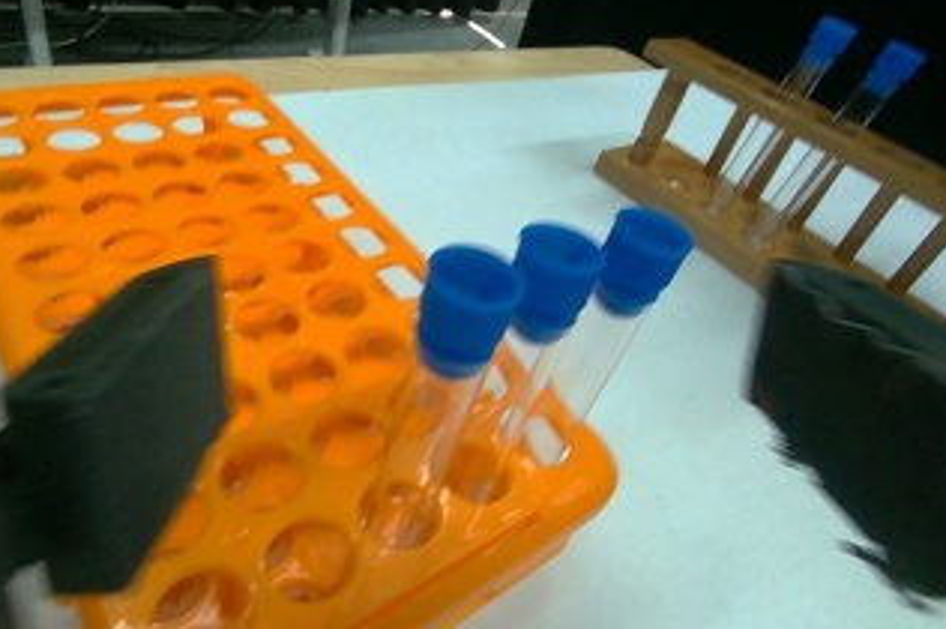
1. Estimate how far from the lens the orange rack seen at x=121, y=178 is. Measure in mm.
Approximately 222 mm.
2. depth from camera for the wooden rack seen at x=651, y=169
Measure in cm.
Around 39.4 cm.
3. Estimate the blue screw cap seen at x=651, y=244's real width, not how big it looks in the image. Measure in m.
Around 0.015 m, I'd say.
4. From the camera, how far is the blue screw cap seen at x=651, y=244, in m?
Somewhere near 0.127 m.
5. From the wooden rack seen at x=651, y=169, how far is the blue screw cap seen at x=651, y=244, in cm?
Around 28.8 cm.
